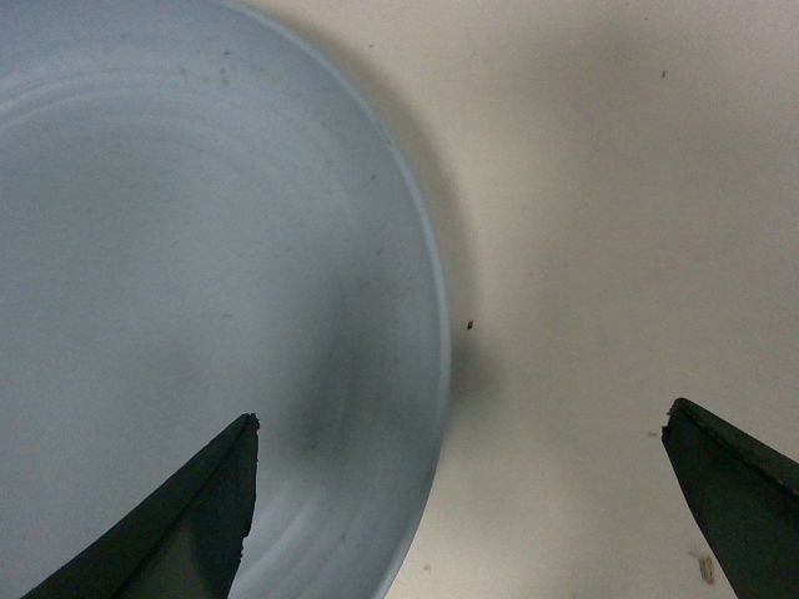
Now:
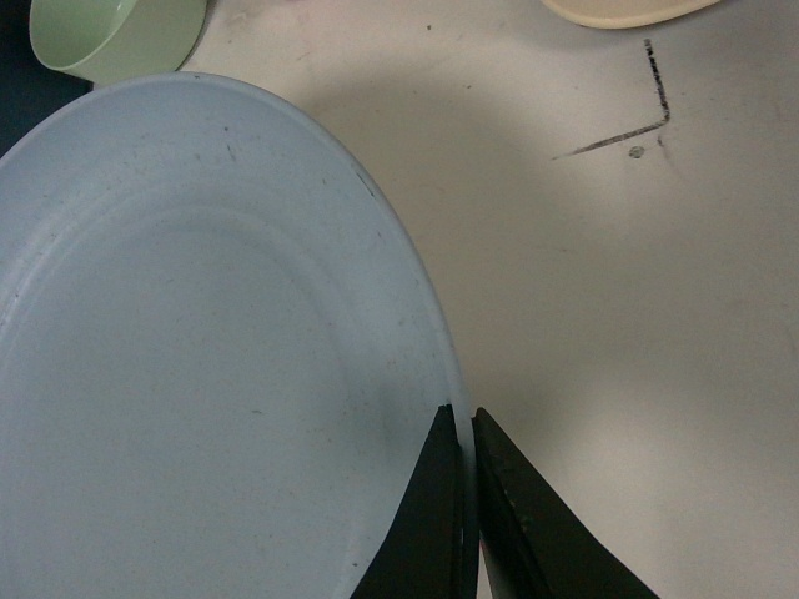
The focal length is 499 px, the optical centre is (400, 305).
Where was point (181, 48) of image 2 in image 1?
out of view
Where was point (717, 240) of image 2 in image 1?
[38, 234]
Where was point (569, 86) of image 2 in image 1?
out of view
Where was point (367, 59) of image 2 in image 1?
out of view
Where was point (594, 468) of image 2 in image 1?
out of view
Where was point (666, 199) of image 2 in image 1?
[3, 192]
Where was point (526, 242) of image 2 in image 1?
out of view
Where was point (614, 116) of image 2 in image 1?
out of view
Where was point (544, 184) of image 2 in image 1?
out of view
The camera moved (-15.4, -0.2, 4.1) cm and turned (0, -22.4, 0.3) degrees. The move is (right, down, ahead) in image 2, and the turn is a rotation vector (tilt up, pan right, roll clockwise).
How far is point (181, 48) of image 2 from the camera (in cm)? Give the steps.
Match in image 1: out of view, so can't triangulate
Estimated depth: about 29.5 cm
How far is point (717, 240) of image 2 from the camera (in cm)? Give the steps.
Match in image 1: (38, 234)
Lens distortion: small
Corrected for the turn = (38, 234) rotated by (0, 22.4, -0.3) degrees = (279, 247)
Parallax in x = 279 - 717 = -438 px
Pixels from centre = 279 - 400 = -121 px
Depth = (focal length * move right - pixels from centre * move ahead) / parallax = (499 * (-15.4) - (-121) * 4.1) / (-438) = (-7684.6 - (-496.1)) / (-438) = -7188.5 / (-438) = 16.4 cm
